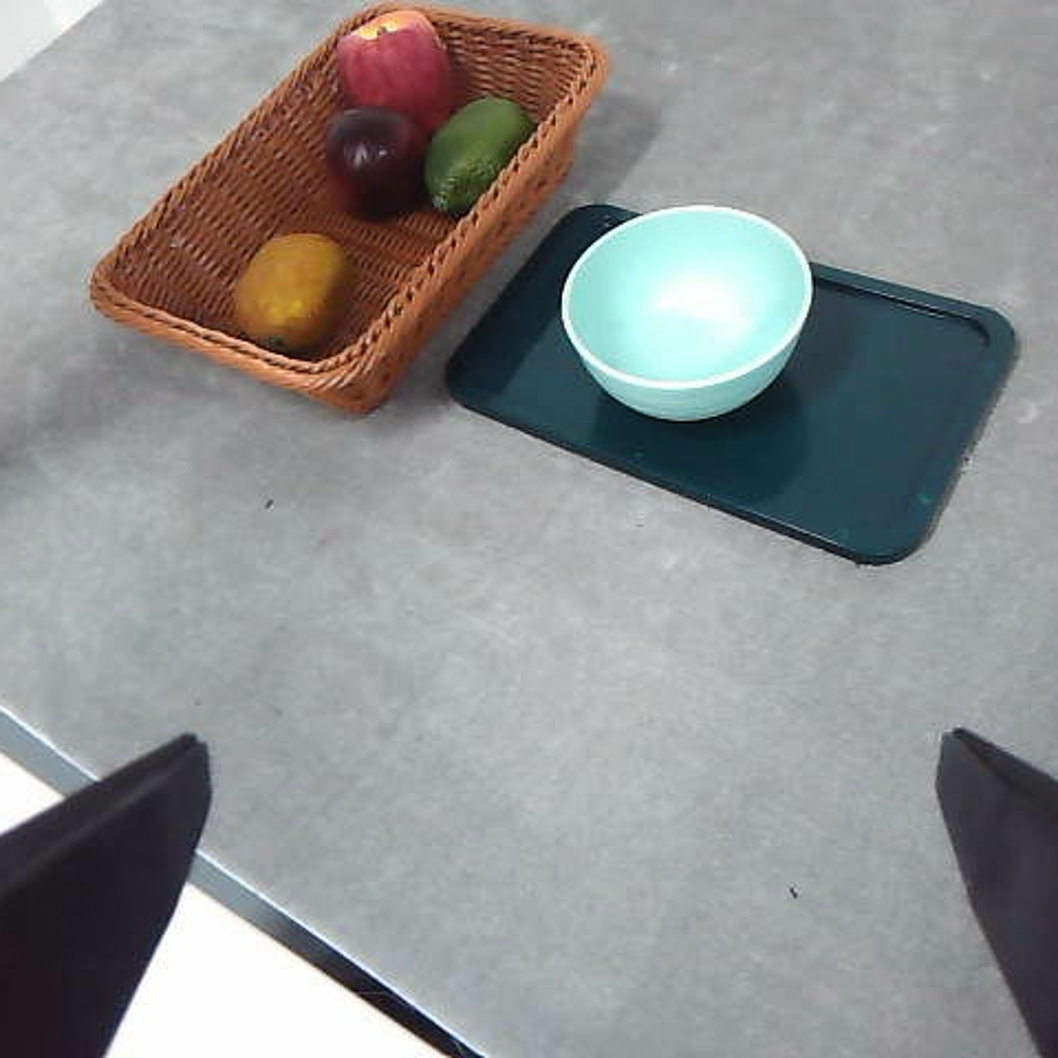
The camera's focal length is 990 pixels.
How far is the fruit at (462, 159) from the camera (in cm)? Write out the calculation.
Actual span ≈ 7.3 cm
Endpoints: (431, 197), (512, 101)
Span in the image = √((512 − 431)² + (197 − 101)²) = 126 px
Depth = focal length × actual span / span in the image = 990 × 7.3 / 126 = 57.4 cm
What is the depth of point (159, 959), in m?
0.401
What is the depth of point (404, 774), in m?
0.428
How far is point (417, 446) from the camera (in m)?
0.525
